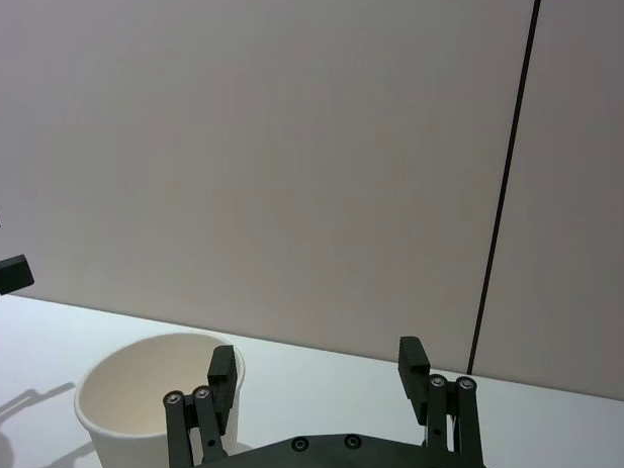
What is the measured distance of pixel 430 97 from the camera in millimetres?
313

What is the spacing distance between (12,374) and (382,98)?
1.430ft

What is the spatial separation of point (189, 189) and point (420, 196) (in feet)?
0.746

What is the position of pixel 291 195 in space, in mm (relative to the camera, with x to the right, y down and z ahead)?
(-19, -36, 376)

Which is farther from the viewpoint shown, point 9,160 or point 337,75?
point 9,160

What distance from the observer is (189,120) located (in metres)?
0.380

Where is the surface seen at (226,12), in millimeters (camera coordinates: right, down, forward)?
(-73, -187, 335)

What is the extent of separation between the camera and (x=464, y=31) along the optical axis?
29.1 cm

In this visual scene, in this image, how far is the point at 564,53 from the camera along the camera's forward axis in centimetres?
27.8

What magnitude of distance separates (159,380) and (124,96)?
0.283 metres

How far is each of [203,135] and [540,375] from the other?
0.388m

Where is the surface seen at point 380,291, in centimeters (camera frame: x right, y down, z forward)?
(6.6, 5.6, 38.4)

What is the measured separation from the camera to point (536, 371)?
366 mm

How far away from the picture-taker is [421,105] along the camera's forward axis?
1.040ft

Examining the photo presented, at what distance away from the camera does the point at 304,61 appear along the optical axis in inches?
13.02

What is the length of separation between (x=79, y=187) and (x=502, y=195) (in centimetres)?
43.5

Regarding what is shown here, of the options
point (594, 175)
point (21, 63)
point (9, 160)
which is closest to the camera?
point (594, 175)

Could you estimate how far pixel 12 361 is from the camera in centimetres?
40.1

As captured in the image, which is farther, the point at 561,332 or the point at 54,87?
the point at 54,87

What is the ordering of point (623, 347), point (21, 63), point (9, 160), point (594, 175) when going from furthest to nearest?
point (9, 160), point (21, 63), point (623, 347), point (594, 175)

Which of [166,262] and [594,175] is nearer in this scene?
[594,175]

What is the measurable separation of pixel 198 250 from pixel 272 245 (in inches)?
3.46

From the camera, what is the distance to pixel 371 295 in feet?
1.274
